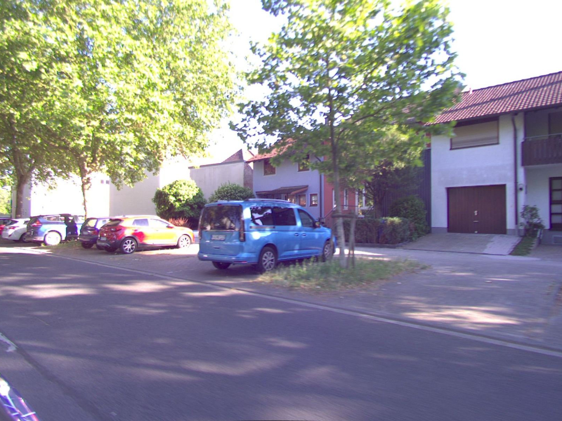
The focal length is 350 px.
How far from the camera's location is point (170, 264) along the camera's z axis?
10761 millimetres

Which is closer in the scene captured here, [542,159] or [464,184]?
[542,159]

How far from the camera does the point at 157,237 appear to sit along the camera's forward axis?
14.7m

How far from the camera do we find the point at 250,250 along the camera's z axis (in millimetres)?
8104

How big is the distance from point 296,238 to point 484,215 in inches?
424

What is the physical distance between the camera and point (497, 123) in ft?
50.1

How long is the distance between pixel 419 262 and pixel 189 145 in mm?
15842

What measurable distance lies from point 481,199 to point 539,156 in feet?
8.99

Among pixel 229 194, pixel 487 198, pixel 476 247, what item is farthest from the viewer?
pixel 229 194

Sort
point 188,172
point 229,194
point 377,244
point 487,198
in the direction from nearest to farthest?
point 377,244 → point 487,198 → point 229,194 → point 188,172

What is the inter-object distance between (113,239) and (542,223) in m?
16.7

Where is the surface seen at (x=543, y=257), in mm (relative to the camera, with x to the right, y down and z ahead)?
(8184, 1434, 11020)

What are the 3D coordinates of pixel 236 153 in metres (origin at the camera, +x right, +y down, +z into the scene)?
(-7.02, -8.71, 55.36)

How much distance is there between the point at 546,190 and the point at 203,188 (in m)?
26.1

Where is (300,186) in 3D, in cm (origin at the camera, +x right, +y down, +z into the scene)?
(139, -169, 2553)

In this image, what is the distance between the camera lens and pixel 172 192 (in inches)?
1081

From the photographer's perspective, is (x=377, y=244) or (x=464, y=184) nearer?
(x=377, y=244)

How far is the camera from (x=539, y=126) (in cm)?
1536

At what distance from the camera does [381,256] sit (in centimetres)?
1191

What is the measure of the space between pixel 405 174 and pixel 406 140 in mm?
7008

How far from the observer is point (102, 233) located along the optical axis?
45.3ft

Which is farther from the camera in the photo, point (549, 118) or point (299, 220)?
point (549, 118)

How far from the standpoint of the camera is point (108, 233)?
44.6ft
